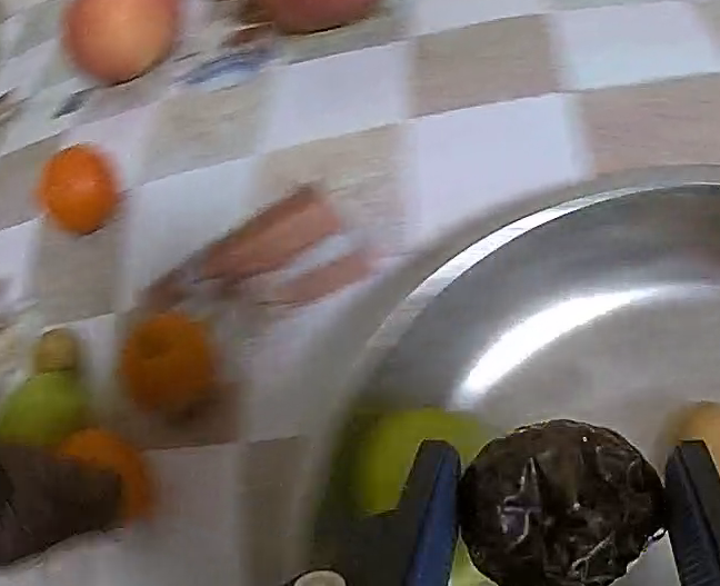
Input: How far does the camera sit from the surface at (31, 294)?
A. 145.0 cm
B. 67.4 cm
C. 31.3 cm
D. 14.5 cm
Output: C
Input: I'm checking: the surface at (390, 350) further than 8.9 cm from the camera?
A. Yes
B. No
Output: A
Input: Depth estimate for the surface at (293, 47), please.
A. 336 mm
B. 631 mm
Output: A
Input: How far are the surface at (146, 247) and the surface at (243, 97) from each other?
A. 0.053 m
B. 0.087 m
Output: B
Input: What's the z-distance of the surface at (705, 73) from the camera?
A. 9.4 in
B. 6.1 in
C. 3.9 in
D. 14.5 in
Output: A
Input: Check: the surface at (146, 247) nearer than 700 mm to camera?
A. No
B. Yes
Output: B
